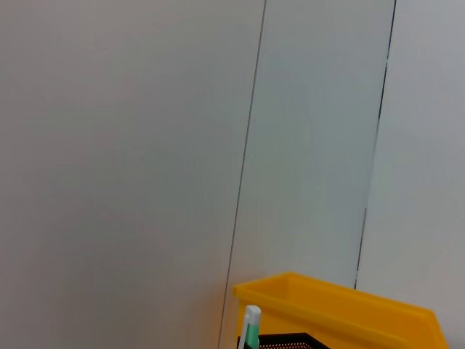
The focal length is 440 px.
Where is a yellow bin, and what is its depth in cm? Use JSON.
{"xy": [344, 305], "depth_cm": 54.7}
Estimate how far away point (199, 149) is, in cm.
48.3
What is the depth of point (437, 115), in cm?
80.0
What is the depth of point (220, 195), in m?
0.520
